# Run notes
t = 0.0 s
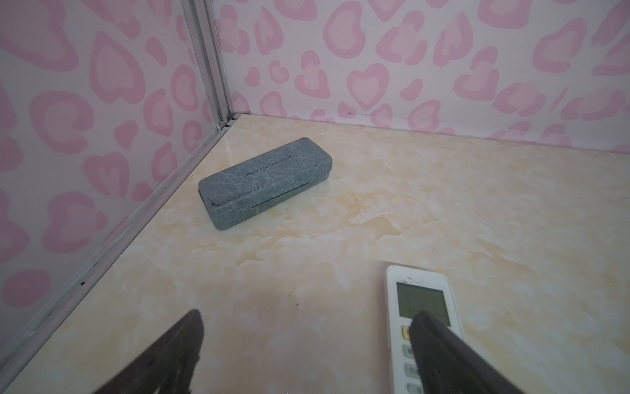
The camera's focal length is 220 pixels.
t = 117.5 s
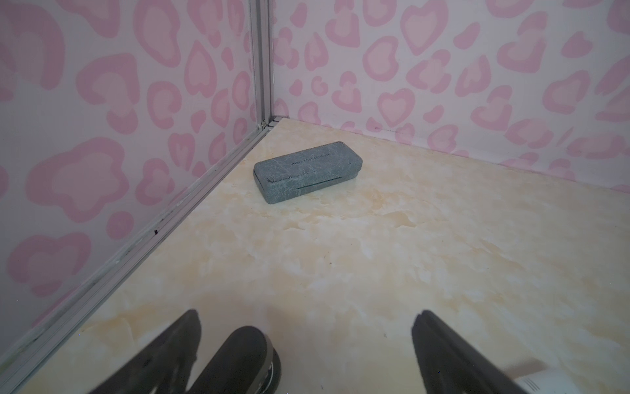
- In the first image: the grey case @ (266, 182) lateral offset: 0.043 m left
